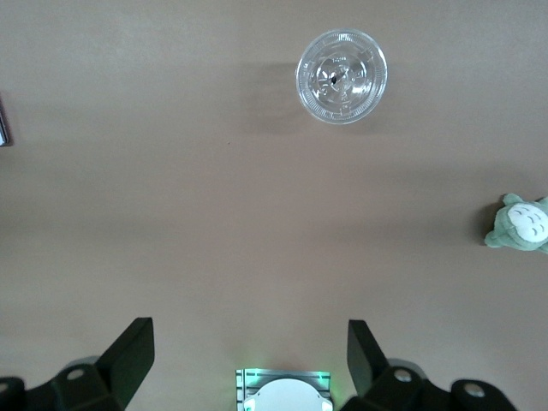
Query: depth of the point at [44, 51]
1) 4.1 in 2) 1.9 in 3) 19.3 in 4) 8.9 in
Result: 3
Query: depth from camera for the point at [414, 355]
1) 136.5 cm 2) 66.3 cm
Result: 2
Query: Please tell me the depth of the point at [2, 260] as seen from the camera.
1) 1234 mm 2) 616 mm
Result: 2
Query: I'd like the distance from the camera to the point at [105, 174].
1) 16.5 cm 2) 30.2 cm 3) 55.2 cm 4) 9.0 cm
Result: 3
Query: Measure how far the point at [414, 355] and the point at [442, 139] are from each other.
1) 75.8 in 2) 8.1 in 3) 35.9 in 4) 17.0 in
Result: 4
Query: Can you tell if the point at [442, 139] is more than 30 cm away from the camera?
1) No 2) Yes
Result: 2
